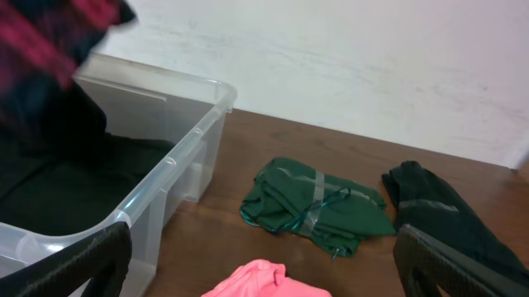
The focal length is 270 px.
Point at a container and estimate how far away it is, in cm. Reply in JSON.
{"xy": [160, 103], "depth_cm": 36.4}
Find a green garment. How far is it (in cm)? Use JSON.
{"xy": [276, 207], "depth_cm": 31.3}
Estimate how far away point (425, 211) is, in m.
0.36
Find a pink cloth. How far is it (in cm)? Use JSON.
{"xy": [258, 280], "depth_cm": 23.2}
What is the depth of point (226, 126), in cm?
54.2
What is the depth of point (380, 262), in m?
0.32
